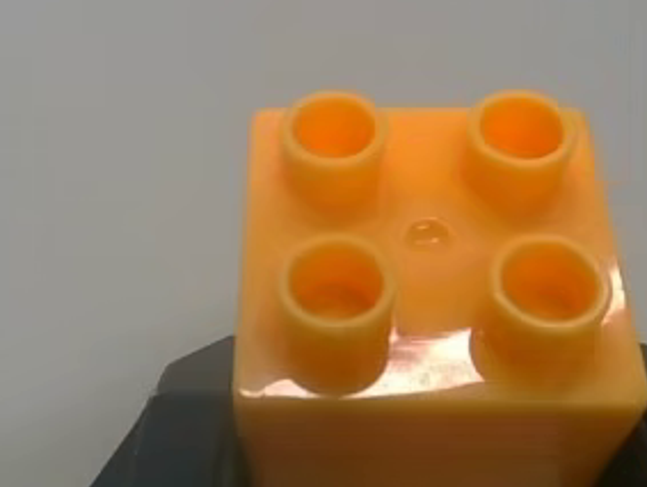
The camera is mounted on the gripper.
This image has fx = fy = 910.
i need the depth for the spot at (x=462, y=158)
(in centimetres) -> About 8.2cm from the camera.
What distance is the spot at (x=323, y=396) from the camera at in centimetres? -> Around 6.9cm.
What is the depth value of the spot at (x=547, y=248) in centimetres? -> It's roughly 7.3cm from the lens.
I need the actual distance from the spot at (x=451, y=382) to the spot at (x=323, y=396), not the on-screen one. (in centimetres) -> It comes to 1.0cm.
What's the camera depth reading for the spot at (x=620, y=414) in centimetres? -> The depth is 7.0cm.
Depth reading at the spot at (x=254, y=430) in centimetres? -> I'd estimate 7.3cm.
